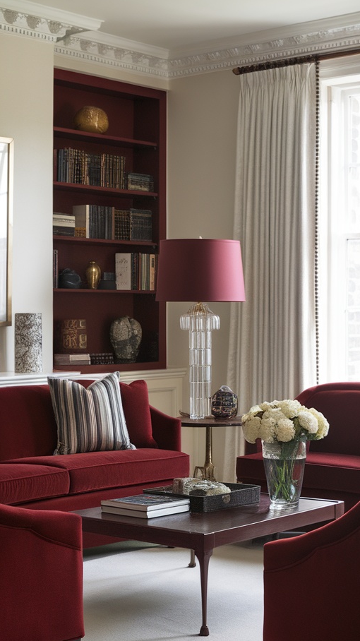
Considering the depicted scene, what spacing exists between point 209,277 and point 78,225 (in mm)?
1542

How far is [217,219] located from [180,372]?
3.70ft

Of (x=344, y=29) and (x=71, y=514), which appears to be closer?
(x=71, y=514)

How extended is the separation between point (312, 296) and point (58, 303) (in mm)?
1734

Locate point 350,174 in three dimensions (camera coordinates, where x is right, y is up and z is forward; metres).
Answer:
(1.10, 0.94, 6.42)

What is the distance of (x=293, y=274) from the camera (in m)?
6.37

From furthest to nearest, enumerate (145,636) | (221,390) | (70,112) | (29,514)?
1. (70,112)
2. (221,390)
3. (145,636)
4. (29,514)

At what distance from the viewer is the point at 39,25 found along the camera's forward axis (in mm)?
6064

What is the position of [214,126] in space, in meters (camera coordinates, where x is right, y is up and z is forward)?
(0.24, 1.36, 6.96)

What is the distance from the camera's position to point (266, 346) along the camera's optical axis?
255 inches

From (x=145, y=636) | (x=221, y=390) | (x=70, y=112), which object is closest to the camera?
(x=145, y=636)

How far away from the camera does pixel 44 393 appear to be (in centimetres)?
534

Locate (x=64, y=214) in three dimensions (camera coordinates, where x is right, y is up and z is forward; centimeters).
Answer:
(-79, 73, 676)

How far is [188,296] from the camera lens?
216 inches

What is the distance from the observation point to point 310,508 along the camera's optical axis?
14.0ft

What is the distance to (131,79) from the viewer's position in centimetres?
700

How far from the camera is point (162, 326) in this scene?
7.19 m

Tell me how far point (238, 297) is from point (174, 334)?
5.37ft

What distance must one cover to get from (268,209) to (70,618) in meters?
3.69

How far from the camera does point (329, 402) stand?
18.8ft

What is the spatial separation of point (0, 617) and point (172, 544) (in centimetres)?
82

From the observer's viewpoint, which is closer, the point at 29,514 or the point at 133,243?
the point at 29,514

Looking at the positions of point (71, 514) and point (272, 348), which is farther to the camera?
point (272, 348)
